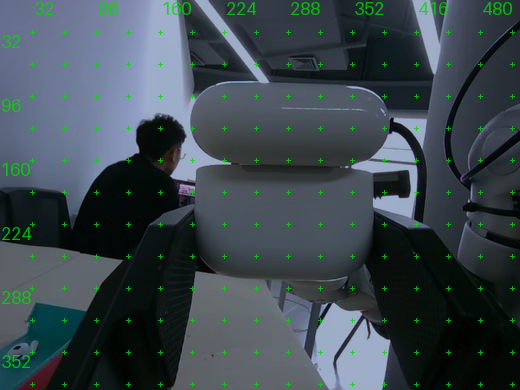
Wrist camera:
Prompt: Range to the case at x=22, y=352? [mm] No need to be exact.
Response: 295

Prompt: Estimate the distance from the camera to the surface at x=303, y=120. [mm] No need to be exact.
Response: 77

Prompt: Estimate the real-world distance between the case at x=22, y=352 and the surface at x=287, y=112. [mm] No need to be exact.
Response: 356

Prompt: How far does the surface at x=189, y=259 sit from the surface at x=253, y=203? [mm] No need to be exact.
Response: 22

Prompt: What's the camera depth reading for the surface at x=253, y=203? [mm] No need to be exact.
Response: 86

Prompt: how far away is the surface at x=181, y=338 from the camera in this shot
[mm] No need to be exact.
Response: 75

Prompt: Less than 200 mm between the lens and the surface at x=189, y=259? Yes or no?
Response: Yes.

